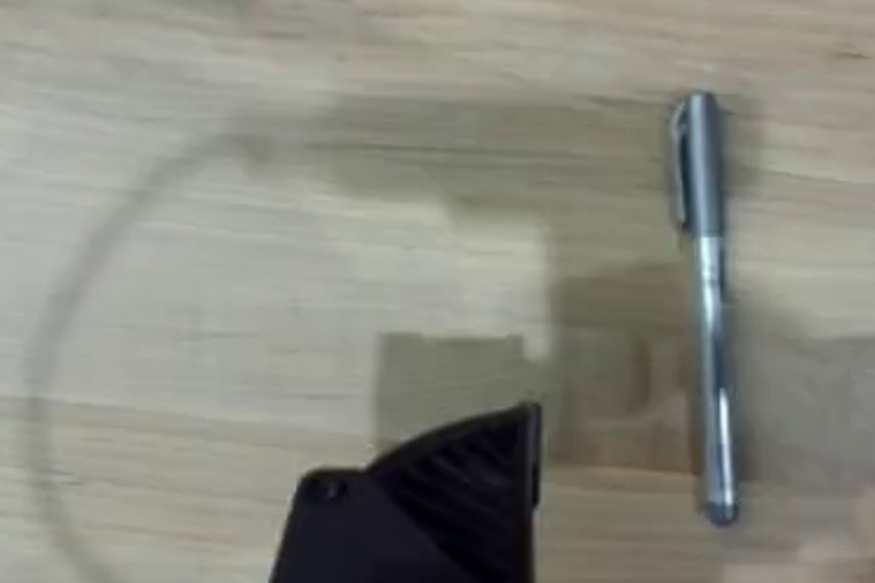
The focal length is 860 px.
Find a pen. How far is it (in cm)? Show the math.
Location: (704, 309)
Endpoints: (695, 92), (716, 522)
Size in the image = √((716 - 695)² + (522 - 92)²) = 431 px
Physical size ≈ 14.4 cm
Depth = focal length · physical size / size in the image = 860 · 14.4 / 431 = 28.7 cm
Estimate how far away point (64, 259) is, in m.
0.275
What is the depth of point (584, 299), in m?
0.291
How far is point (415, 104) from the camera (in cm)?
28.0
